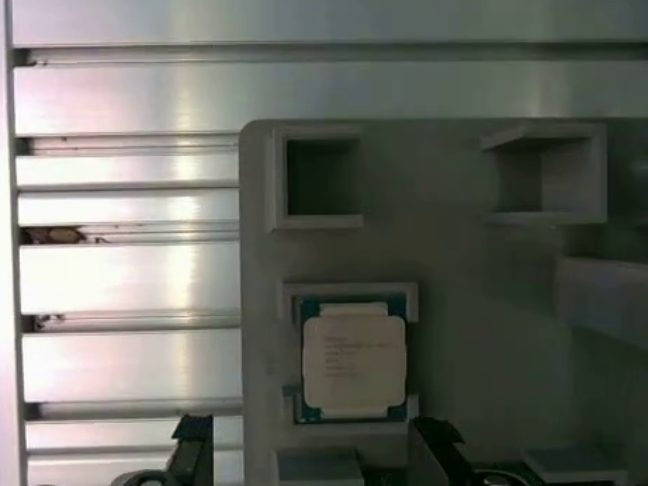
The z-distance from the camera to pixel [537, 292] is 26 centimetres.
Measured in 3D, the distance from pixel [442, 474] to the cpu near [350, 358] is 11 centimetres.
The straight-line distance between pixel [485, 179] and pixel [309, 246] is 8 centimetres.
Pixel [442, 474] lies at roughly 12 centimetres from the camera.
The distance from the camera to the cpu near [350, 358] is 24 centimetres.
